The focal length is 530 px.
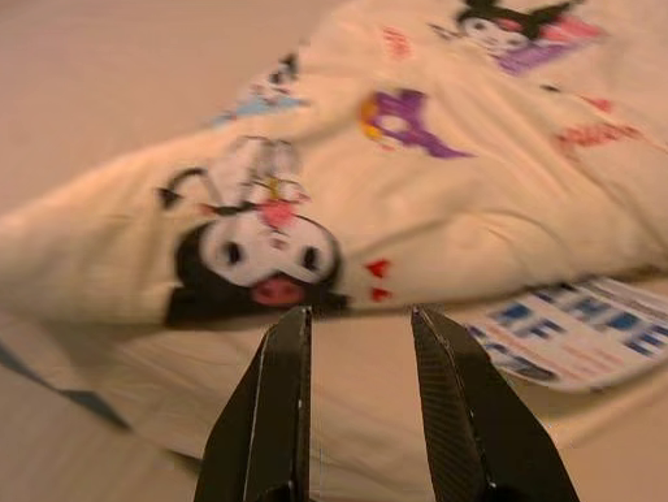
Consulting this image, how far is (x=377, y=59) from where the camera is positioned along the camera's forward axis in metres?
0.760

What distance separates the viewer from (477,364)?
3.36 inches

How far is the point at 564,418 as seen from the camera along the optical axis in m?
0.474

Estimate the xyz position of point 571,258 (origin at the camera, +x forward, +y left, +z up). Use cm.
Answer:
(53.3, -23.4, -0.8)

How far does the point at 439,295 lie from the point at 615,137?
0.779 ft

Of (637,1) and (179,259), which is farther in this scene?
(637,1)

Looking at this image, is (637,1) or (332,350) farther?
(637,1)

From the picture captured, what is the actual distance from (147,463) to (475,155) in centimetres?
70.4

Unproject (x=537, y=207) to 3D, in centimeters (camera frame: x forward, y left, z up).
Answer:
(52.8, -19.9, 4.2)

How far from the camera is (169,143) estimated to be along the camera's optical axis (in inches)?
19.40

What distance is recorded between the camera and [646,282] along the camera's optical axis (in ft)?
1.884

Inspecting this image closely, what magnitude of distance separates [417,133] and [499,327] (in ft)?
0.724

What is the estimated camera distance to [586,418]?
47.6 cm

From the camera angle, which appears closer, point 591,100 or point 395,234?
point 395,234

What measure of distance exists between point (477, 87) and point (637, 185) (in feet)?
0.659

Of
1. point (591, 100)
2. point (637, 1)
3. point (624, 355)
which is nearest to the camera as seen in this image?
point (624, 355)

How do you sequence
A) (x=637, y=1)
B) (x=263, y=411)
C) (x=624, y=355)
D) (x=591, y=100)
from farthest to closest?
(x=637, y=1)
(x=591, y=100)
(x=624, y=355)
(x=263, y=411)

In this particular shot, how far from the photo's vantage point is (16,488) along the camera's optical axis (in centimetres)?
84.7

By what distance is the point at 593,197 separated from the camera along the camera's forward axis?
531 mm

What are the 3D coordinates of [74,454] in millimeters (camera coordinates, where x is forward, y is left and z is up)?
(877, 435, -341)

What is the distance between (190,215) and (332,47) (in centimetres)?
40.5

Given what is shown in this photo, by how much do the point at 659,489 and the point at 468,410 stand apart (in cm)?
47.6

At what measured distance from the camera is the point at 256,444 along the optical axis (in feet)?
0.232
